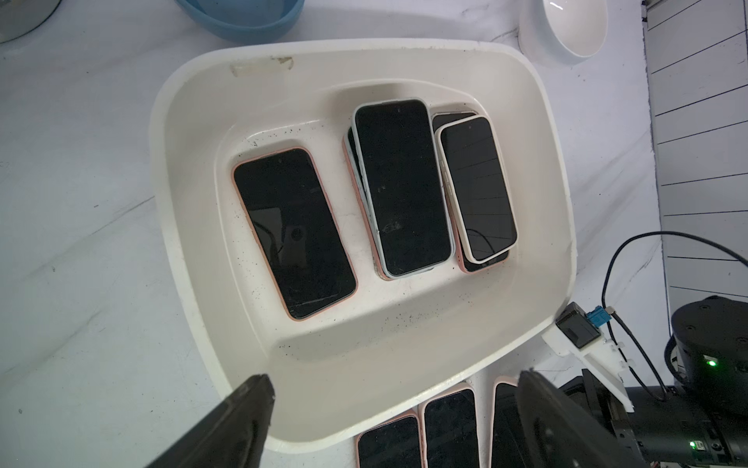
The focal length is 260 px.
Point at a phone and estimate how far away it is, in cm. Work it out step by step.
Location: (276, 181)
Endpoints: (260, 245), (333, 217)
Apparent size = √((333 − 260)² + (245 − 217)²) = 78 px
True size ≈ 7.3 cm
Distance = focal length × true size ÷ apparent size = 260 × 7.3 ÷ 78 = 24.3 cm
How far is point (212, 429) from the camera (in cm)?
6.5
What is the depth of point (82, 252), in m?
0.207
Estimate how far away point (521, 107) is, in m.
0.307
